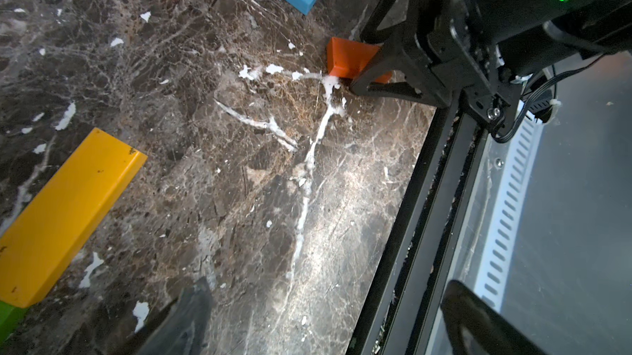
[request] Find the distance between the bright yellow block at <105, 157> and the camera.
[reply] About 143 mm.
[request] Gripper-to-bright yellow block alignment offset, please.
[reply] Left: 131 mm / up: 23 mm.
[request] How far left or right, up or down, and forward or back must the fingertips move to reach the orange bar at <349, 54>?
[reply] Right: 26 mm / up: 69 mm / forward: 170 mm.
